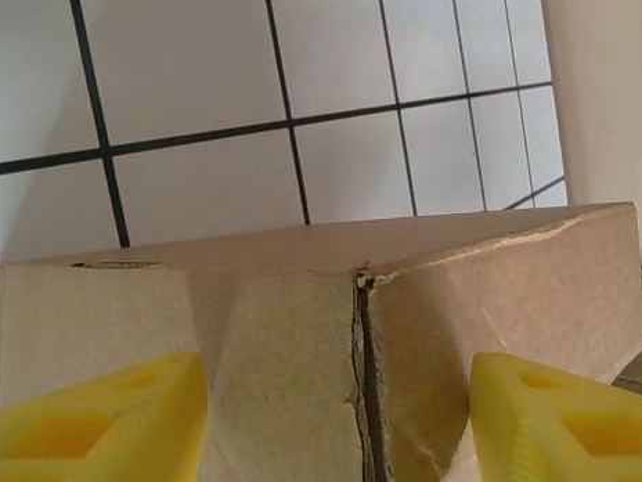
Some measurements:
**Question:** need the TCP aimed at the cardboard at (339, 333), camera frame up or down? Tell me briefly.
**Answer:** Camera frame says up.

